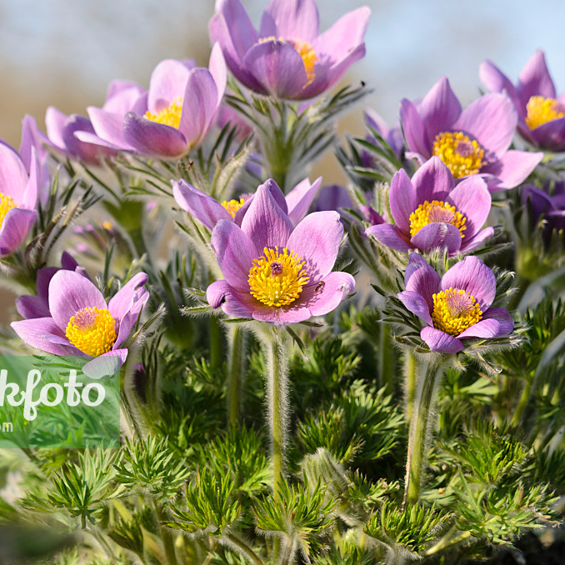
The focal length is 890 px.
Along the camera's viewing axis, the flower petal at (317,243) is 14.1 inches out.
The distance from the camera to the green stem at (278,402) is 14.9 inches.
Looking through the camera, the purple flower at (279,262) is about 14.2 inches away.
The flower center disc at (277,277) appears at a camera distance of 14.0 inches.
Along the camera's viewing axis, the hairy stem at (421,427) is 15.0 inches out.
The camera sees the surface at (158,187) at a depth of 16.0 inches.
Of the surface at (446,237) and the surface at (534,267), the more remote from the camera is the surface at (534,267).
The surface at (186,453) sits 16.0 inches from the camera.
